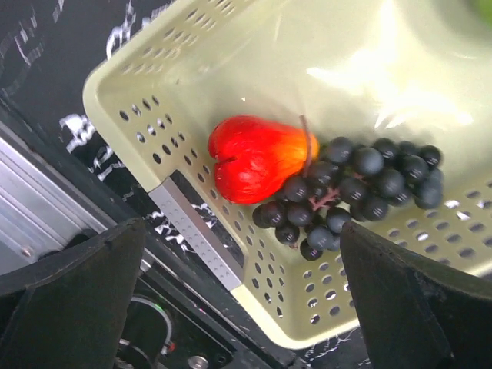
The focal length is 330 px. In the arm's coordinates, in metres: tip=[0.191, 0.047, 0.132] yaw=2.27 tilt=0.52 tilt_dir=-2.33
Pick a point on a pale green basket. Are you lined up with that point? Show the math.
Pale green basket: pixel (418, 69)
Where the gripper would land: (249, 180)
Offset right in the picture ≈ 0.112 m
Offset up in the picture ≈ 0.065 m
Picture right, in the arm's axes = (cos(yaw), sin(yaw)) = (cos(2.27), sin(2.27)) = (-0.644, 0.765)
Picture up, in the arm's axes = (-sin(yaw), cos(yaw)) = (-0.765, -0.644)
Move = offset right × picture right + offset up × picture up = 0.112 × (-0.644, 0.765) + 0.065 × (-0.765, -0.644) = (-0.122, 0.044) m
Target = tip + move = (0.191, 0.047) + (-0.122, 0.044) = (0.069, 0.091) m
Distance to move = √((-0.122)² + 0.044²) = 0.130 m
Lined up (within 0.02 m)? 0.130 ≥ 0.02, so no
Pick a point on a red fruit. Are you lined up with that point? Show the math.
Red fruit: pixel (257, 157)
Where the gripper would land: (249, 180)
Offset right in the picture ≈ 0.004 m
Offset up in the picture ≈ 0.015 m
Picture right, in the arm's axes = (cos(yaw), sin(yaw)) = (cos(2.27), sin(2.27)) = (-0.644, 0.765)
Picture up, in the arm's axes = (-sin(yaw), cos(yaw)) = (-0.765, -0.644)
Move = offset right × picture right + offset up × picture up = 0.004 × (-0.644, 0.765) + 0.015 × (-0.765, -0.644) = (-0.014, -0.007) m
Target = tip + move = (0.191, 0.047) + (-0.014, -0.007) = (0.177, 0.040) m
Distance to move = √((-0.014)² + (-0.007)²) = 0.016 m
Lined up (within 0.02 m)? 0.016 < 0.02, so yes
